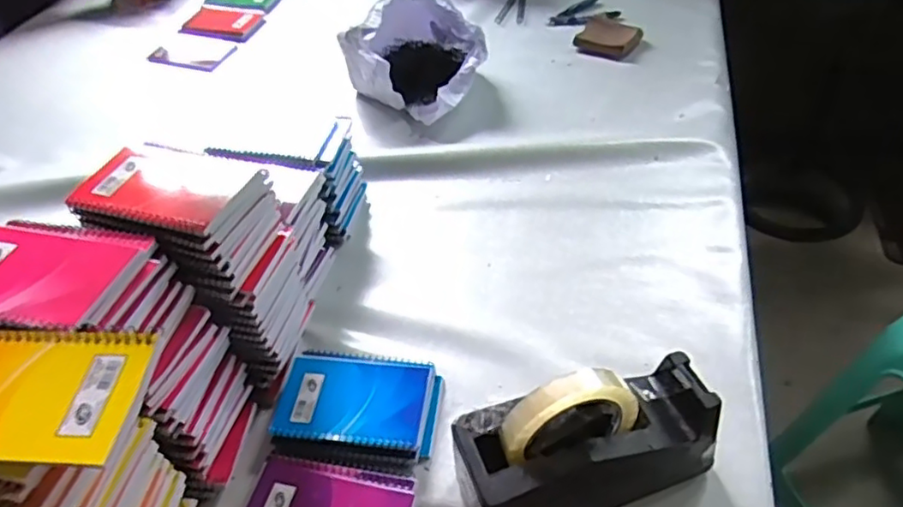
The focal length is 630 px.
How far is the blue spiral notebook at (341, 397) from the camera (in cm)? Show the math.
Opposite edges: (281, 393), (428, 408)
Real size: about 13.5 cm
Size in pixels = sqrt((428 - 281)^2 + (408 - 393)^2) = 148 px
Distance = focal length * real size / size in pixels = 630 * 13.5 / 148 = 57.5 cm
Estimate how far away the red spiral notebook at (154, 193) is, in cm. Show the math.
Opposite edges: (66, 203), (268, 187)
Real size: about 16.2 cm
Size in pixels = sqrt((268 - 66)^2 + (203 - 187)^2) = 203 px
Distance = focal length * real size / size in pixels = 630 * 16.2 / 203 = 50.3 cm
